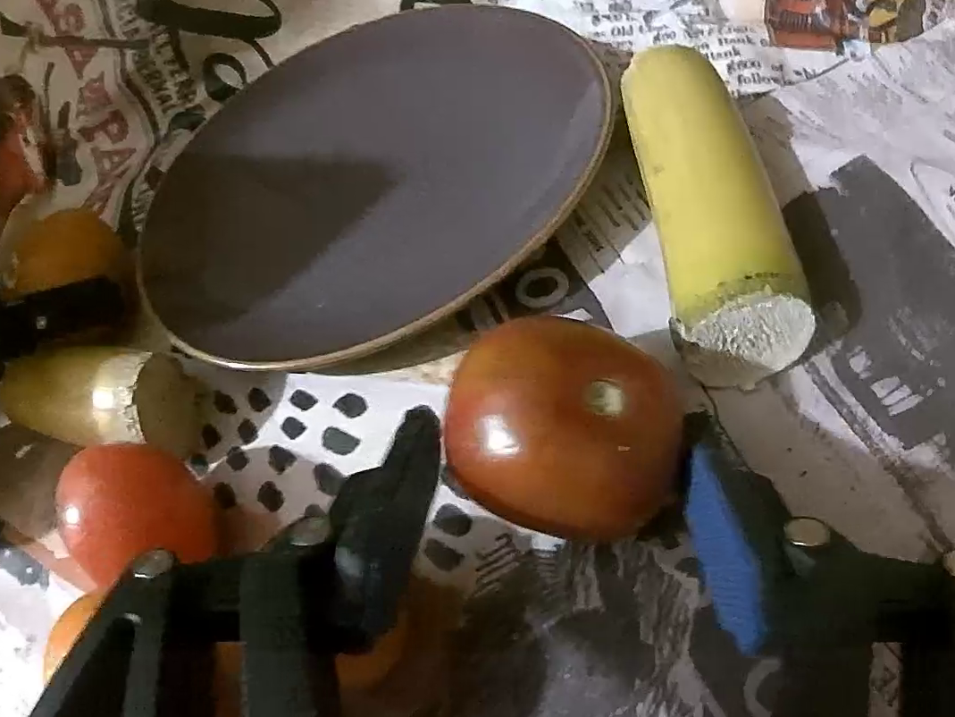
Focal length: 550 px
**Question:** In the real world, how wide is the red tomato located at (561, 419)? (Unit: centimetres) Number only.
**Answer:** 4.5

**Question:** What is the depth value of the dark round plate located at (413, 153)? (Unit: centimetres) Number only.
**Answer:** 20.2

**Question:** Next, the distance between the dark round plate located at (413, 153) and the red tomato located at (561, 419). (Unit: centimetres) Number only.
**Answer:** 14.3

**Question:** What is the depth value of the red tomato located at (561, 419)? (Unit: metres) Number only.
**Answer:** 0.094

